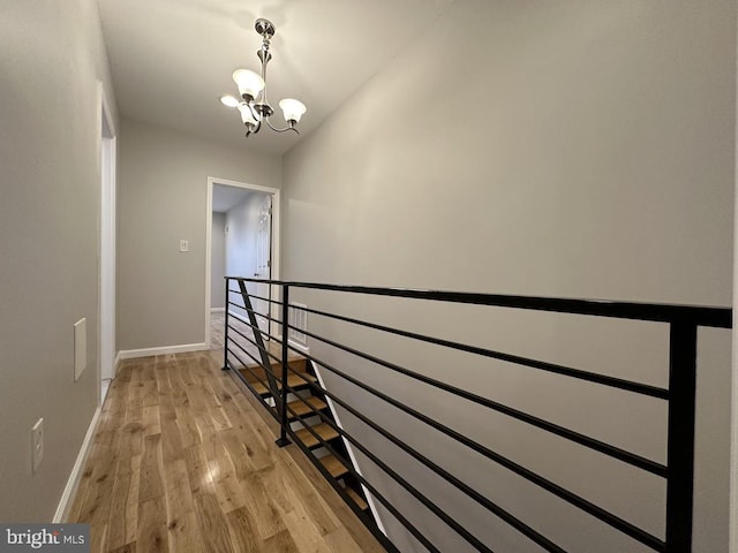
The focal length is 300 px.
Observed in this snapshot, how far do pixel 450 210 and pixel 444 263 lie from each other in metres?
0.31

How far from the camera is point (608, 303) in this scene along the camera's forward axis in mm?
538

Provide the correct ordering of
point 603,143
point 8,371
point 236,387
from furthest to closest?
point 236,387
point 603,143
point 8,371

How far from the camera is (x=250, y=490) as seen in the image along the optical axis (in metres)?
1.26

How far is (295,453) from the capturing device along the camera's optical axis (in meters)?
1.51

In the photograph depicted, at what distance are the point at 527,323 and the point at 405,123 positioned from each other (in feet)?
4.99

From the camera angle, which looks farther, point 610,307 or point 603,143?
point 603,143

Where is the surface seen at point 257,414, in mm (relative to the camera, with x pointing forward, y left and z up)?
(1905, 709, -878)

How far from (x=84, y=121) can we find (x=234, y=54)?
1.16 m

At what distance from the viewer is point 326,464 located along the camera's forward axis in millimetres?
2391

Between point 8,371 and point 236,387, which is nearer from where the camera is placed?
point 8,371

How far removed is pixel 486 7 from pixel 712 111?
1199mm

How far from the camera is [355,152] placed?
2.60 m

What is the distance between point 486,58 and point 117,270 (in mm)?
3512

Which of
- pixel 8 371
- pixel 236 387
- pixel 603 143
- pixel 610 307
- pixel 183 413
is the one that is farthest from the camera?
pixel 236 387

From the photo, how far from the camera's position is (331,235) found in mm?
2930

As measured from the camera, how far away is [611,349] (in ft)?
3.66

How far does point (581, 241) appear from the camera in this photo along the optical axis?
120 centimetres

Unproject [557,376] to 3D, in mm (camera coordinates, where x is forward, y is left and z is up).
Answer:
(1279, -807, -427)

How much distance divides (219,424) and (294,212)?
8.09 feet

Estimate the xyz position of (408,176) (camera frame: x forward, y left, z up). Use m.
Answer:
(2.03, -0.27, 0.68)

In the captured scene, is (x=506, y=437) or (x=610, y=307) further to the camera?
(x=506, y=437)

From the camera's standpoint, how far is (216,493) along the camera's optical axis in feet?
4.06
